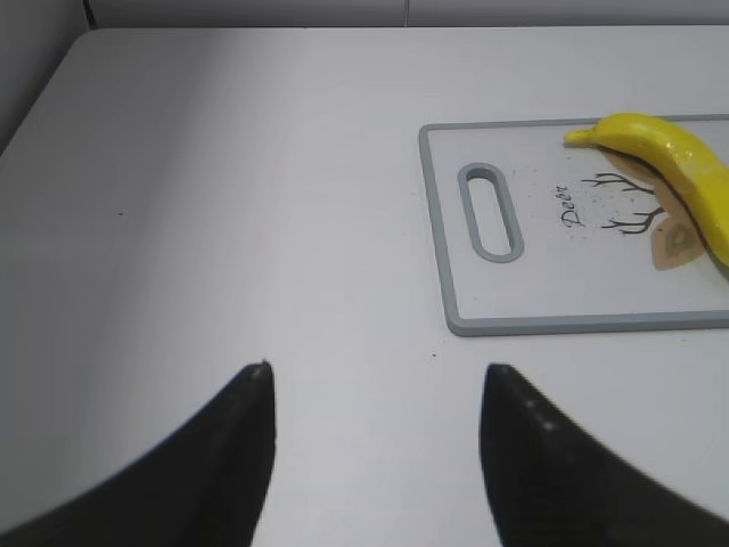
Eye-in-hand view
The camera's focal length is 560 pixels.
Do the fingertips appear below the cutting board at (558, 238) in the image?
Yes.

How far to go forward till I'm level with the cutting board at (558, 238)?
0.317m.

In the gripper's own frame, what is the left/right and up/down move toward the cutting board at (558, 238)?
Right 0.146m and down 0.068m.

